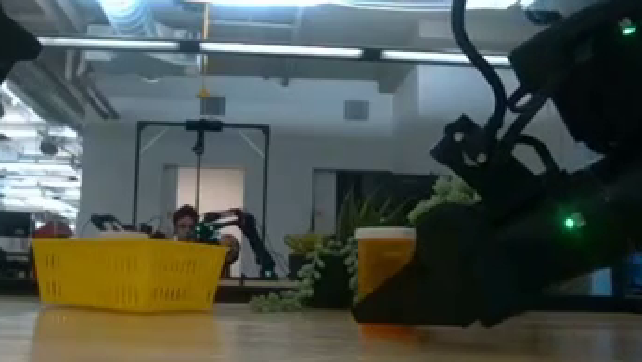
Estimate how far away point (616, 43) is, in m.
0.303
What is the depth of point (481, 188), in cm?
35.5
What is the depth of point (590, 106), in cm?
31.5
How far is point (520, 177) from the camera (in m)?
0.346
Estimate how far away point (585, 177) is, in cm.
33.1
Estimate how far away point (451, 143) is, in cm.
34.6
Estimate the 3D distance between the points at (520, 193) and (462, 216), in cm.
6.8
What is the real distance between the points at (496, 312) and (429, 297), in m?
0.065
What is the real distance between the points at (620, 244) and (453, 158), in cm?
9.9
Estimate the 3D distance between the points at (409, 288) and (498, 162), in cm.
8.8
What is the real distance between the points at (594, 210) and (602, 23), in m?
0.096
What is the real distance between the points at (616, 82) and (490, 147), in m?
0.067
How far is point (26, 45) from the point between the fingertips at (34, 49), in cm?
0.5
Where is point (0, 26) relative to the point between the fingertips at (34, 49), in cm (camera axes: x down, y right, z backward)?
-1.2, -1.8, 0.5
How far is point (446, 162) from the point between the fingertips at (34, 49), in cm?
25.9
